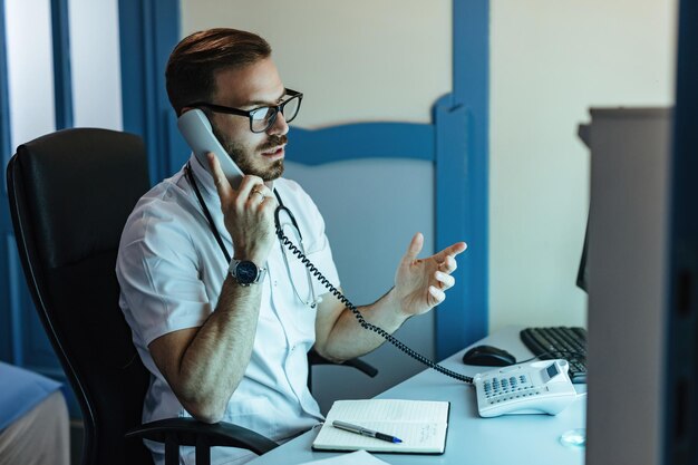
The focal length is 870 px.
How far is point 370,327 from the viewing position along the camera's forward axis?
180 centimetres

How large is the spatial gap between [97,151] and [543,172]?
42.3 inches

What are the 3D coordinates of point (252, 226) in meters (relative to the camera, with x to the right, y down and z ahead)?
(-0.17, -0.01, 1.51)

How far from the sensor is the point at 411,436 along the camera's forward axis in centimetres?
133

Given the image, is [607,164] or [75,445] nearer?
[607,164]

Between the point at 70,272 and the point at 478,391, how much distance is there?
0.74 meters

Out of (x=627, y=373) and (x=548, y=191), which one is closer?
(x=627, y=373)

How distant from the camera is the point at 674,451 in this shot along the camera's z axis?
40 cm

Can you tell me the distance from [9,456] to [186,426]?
941mm

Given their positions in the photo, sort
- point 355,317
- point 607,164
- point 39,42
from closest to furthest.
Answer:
1. point 607,164
2. point 355,317
3. point 39,42

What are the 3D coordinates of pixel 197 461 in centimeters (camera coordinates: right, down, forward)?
(-25, 37, 142)

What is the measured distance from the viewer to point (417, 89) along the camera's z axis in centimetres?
223

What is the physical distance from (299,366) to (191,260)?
330 mm

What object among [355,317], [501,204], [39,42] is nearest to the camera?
[355,317]

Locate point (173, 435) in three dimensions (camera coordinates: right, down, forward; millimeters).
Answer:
(-287, 332, 1429)

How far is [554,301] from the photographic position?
2.18 metres

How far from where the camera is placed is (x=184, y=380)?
145cm

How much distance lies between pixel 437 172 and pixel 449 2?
0.42 meters

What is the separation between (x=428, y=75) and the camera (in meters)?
2.22

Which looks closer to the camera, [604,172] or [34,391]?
[604,172]

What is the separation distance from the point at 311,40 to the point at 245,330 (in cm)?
109

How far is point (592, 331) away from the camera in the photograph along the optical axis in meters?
0.64

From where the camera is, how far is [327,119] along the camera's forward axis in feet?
7.65
